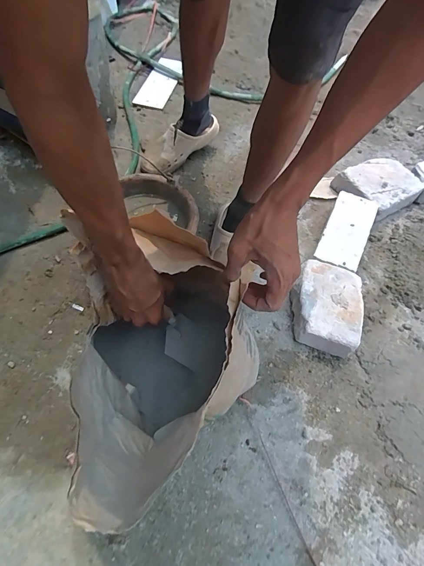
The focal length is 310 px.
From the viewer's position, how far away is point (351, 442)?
2.030ft

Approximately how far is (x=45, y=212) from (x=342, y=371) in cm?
86.3

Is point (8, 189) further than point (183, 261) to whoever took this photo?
Yes

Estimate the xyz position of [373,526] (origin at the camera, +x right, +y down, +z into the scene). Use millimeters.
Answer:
(285, 428, 553)

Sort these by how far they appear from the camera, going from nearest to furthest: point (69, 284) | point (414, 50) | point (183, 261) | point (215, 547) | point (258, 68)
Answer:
point (414, 50), point (183, 261), point (215, 547), point (69, 284), point (258, 68)

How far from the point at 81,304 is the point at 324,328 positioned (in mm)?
554

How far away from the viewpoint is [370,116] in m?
0.305

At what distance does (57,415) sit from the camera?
0.615 metres

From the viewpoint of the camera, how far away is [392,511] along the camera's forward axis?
56.6cm

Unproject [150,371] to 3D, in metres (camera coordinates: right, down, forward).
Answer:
(-0.122, 0.177, 0.626)

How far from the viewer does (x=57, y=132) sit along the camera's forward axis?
292 millimetres

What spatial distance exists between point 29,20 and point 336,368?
2.403 feet

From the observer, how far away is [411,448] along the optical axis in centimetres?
62.5

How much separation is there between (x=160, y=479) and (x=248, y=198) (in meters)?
0.583

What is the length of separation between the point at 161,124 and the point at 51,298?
739 millimetres

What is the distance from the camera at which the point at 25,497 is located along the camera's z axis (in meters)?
0.537

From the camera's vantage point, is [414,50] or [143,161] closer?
[414,50]

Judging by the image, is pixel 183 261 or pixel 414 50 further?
pixel 183 261

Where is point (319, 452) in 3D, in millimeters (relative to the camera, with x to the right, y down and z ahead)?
(207, 328, 607)

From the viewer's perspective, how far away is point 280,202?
1.139 feet

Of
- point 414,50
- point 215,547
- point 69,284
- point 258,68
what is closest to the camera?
point 414,50

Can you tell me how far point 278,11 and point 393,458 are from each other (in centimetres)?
78.9

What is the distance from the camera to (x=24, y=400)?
626mm
